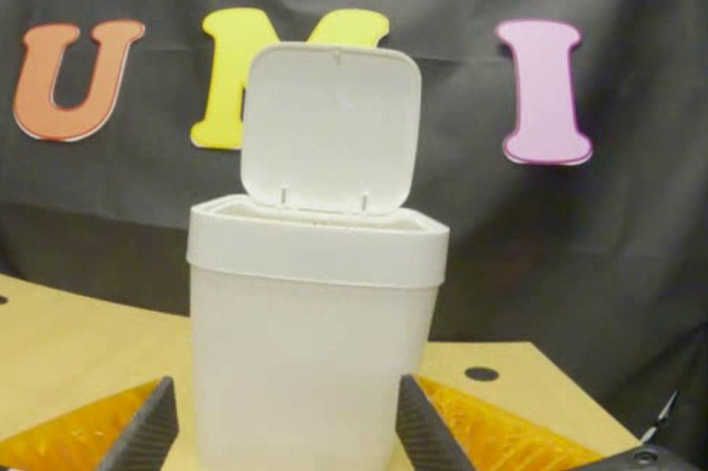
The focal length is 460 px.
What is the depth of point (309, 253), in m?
0.326
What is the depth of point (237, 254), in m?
0.332
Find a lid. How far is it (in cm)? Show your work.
Position in the image: (331, 92)
Edges: (243, 120), (417, 135)
Span in the image = sqrt((417 - 243)^2 + (135 - 120)^2) = 175 px
Real span ≈ 19.3 cm
Distance from the camera = focal length * real span / span in the image = 460 * 19.3 / 175 = 50.7 cm
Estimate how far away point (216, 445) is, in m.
0.347
